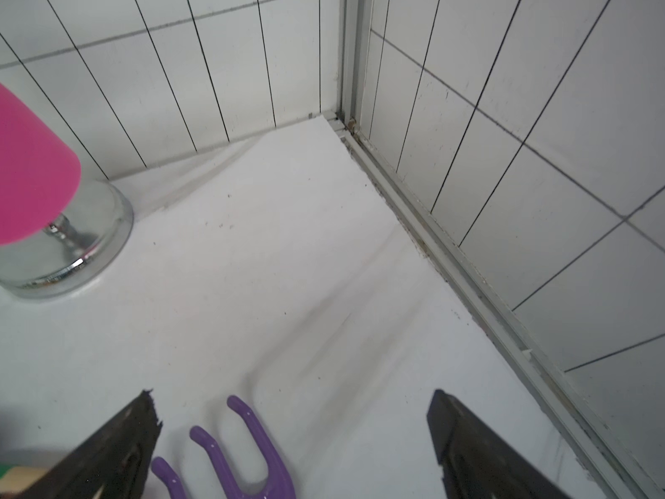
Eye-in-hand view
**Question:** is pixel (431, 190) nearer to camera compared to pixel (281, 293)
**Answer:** no

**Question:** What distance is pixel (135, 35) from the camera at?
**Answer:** 29.4 cm

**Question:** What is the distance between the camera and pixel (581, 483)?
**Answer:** 20.3 cm

